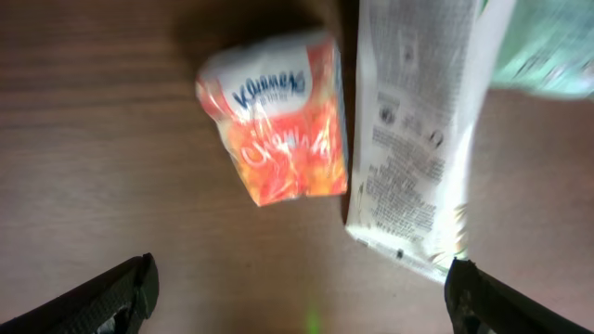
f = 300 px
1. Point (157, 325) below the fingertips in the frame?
yes
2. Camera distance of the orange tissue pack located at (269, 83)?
112 mm
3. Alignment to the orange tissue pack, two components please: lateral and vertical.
left by 9 mm, up by 52 mm
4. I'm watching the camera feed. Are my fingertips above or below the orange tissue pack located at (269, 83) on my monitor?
below
